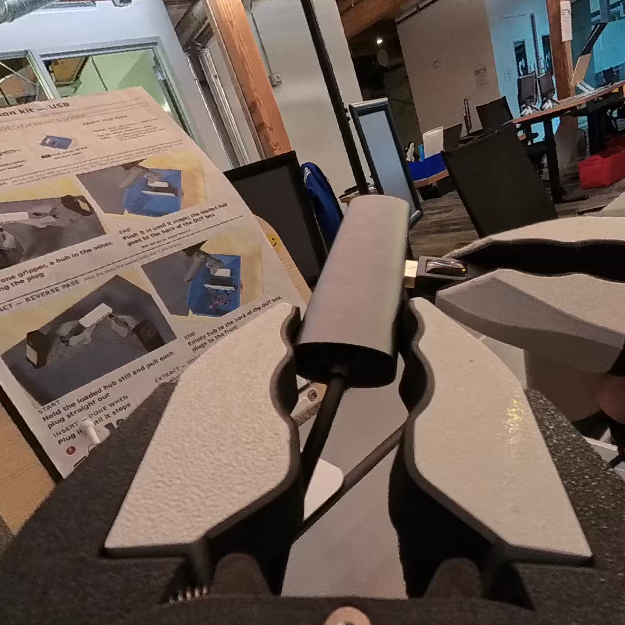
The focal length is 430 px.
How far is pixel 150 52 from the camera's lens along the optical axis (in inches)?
157.88

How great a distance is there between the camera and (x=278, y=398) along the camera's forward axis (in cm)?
9.3

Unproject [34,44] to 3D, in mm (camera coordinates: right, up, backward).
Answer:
(-1946, 1886, -3404)

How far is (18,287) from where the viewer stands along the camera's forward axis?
0.39m

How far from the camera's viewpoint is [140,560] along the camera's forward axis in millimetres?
61

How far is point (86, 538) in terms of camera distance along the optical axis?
6.5 cm

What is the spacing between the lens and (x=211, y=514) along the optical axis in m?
0.07

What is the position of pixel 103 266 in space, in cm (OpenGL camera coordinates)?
(-19.1, 4.0, -42.6)

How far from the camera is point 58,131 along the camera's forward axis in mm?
499

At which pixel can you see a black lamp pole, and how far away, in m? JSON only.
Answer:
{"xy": [318, 49], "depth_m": 1.927}

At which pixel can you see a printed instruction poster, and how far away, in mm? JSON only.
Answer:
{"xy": [54, 268], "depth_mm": 409}

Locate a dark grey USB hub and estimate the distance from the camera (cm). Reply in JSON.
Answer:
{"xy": [354, 291], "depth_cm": 12.9}

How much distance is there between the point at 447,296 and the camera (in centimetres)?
13.6

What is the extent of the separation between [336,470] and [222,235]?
0.32m
